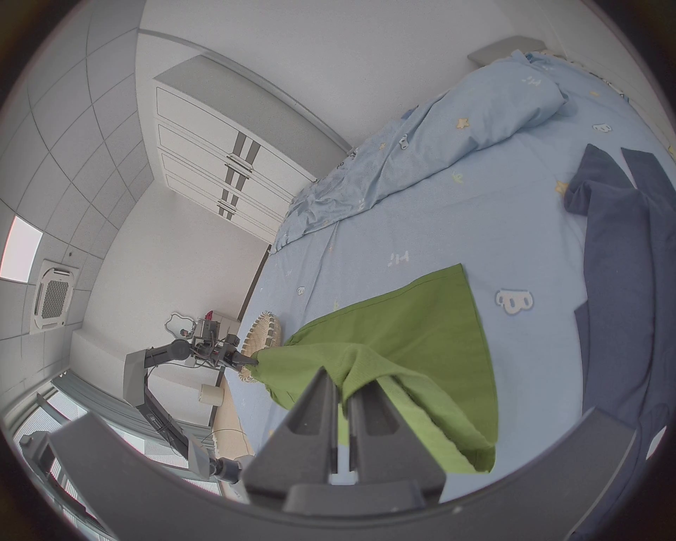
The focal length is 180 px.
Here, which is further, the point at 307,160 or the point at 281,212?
the point at 281,212

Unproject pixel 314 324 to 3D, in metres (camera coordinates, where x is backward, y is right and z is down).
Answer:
(-0.483, -0.061, 0.144)

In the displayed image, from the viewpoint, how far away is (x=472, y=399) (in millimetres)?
160

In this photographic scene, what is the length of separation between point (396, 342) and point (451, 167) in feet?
1.334

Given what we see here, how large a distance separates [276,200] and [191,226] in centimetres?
226.0

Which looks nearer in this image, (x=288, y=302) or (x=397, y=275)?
(x=397, y=275)

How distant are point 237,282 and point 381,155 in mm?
3270

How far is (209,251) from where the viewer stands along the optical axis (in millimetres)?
2814

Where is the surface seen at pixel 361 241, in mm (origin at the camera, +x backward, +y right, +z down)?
(-509, 67, -83)

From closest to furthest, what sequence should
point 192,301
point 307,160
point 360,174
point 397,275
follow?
point 397,275 < point 360,174 < point 307,160 < point 192,301

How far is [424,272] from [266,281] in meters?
1.009

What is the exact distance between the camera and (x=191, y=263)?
8.774ft

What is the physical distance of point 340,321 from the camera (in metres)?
0.411

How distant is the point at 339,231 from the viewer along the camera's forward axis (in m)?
0.640

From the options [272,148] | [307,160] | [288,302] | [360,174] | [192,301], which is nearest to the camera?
[360,174]

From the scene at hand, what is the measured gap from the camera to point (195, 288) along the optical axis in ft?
8.935

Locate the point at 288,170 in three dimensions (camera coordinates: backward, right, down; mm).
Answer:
(-1210, -357, -739)

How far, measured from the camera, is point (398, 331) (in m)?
0.277

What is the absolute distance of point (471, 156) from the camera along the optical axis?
0.314m

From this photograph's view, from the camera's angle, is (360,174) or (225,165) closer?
(360,174)

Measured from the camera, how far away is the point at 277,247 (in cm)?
122.4

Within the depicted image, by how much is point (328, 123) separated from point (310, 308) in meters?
1.493

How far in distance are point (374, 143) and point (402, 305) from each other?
2.011 feet
